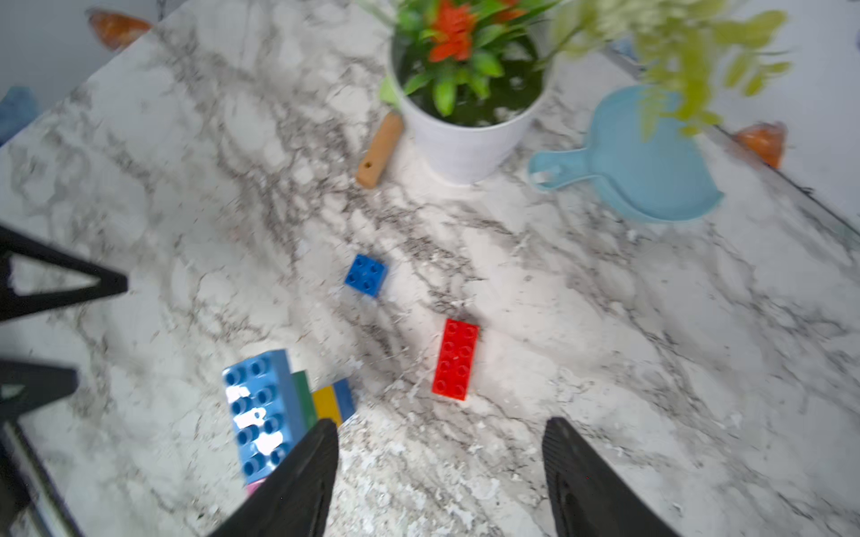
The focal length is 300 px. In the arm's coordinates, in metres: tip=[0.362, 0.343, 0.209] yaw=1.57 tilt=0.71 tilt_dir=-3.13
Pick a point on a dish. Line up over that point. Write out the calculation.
Dish: pixel (652, 177)
Spot straight below the gripper: (436, 379)
Gap right in the image ≈ 0.225 m
Gap up in the image ≈ 0.188 m
Image right, in the arm's axes = (cos(yaw), sin(yaw)) = (cos(1.57), sin(1.57)) = (0.001, 1.000)
Image up, in the arm's axes = (-sin(yaw), cos(yaw)) = (-1.000, 0.001)
Move = gap right × image right + gap up × image up = 0.225 × (0.001, 1.000) + 0.188 × (-1.000, 0.001) = (-0.188, 0.225) m
New position = tip + move = (0.362, 0.343) + (-0.188, 0.225) = (0.174, 0.568) m
Distance to move = √((-0.188)² + 0.225²) = 0.293 m
Lined up before the move (within 0.02 m)? 0.293 ≥ 0.02, so no
